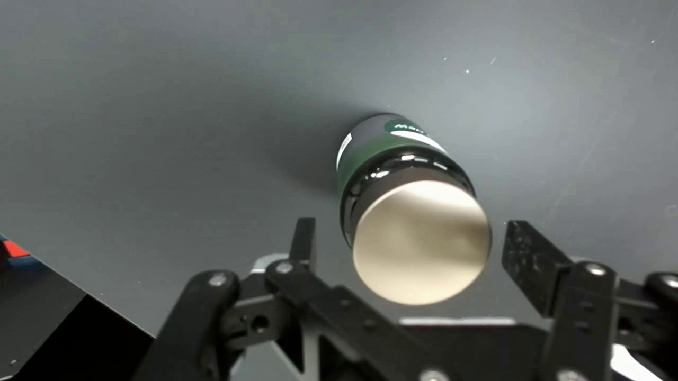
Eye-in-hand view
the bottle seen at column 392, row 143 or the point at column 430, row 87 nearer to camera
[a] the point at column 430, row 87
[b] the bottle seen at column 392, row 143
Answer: [b]
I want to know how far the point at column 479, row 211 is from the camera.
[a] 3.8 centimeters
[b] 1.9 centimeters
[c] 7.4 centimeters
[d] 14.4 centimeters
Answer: [d]
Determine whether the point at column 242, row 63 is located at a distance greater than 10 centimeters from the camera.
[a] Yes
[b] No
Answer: [a]
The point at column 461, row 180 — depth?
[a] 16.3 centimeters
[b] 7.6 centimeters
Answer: [a]
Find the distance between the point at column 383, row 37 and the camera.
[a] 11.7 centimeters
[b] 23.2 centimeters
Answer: [b]
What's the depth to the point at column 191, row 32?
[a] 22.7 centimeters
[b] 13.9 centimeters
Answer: [a]
